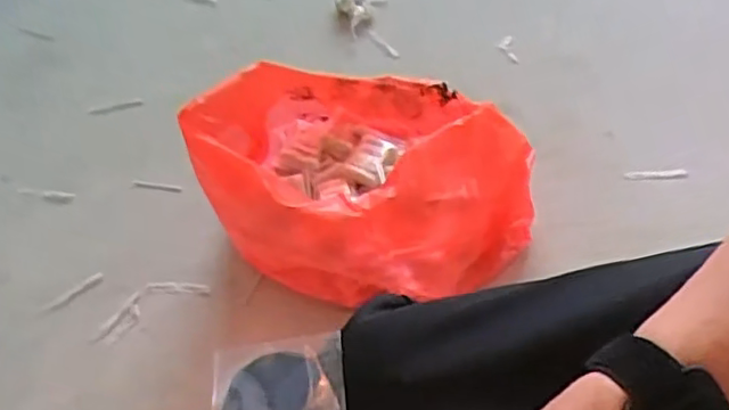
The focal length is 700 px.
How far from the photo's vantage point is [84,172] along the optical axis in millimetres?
1036

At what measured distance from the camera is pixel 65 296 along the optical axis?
0.927m

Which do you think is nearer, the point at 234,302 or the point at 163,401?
the point at 163,401

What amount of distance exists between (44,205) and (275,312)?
408 mm

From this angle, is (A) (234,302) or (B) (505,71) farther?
(B) (505,71)

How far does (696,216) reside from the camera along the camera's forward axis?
101.1 centimetres

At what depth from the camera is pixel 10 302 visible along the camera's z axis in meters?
0.901

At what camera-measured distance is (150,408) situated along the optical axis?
2.701ft

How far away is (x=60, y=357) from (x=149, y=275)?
0.487 ft

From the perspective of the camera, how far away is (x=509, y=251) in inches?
35.60

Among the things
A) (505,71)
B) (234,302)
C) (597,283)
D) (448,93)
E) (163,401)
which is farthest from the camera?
(505,71)

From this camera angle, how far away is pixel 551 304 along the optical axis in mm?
339

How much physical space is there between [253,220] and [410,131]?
1.042 feet

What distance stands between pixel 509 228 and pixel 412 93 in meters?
0.251

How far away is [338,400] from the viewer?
13.69 inches

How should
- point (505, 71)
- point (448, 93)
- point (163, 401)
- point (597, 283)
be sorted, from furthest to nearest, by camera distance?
point (505, 71) > point (448, 93) > point (163, 401) > point (597, 283)

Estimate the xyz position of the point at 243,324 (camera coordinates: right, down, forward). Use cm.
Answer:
(-15.4, 15.1, 89.1)

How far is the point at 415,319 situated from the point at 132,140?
2.790 ft

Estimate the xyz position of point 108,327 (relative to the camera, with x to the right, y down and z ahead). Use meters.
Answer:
(-0.328, 0.157, 0.899)

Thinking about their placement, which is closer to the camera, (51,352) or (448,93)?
(51,352)

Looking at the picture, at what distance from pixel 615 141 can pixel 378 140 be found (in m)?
0.386

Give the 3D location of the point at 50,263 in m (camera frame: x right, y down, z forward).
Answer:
(-0.424, 0.079, 0.946)

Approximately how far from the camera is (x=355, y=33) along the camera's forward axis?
123.2 cm
